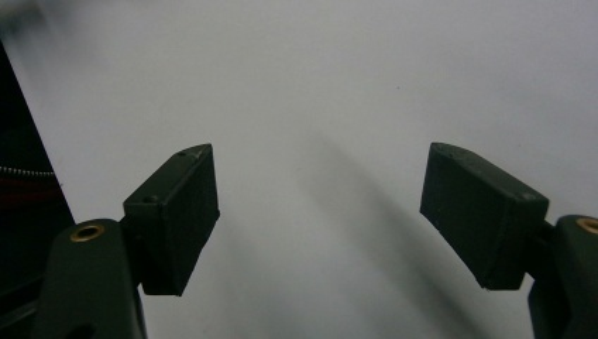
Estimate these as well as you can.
Input: How far does the spot at (157, 156) sit from the spot at (236, 40)? In cm, please. Spell it out.
Output: ten centimetres
Input: How far back from the lens is the spot at (50, 58)? In cm, please. Spell it out.
Output: twenty-eight centimetres
Input: Depth-wise, the spot at (157, 156) or the spot at (456, 109): which comes first?
Output: the spot at (456, 109)
Input: Depth of the spot at (86, 180) from the viewer? In cm, please. Spell it out.
Output: twenty centimetres
Input: Camera-to-spot at (508, 158) range? In cm, please. Spell it out.
Output: thirteen centimetres
Input: Find the distance between the spot at (296, 284) and the camera. In cm, please. Spell it out.
Output: thirteen centimetres
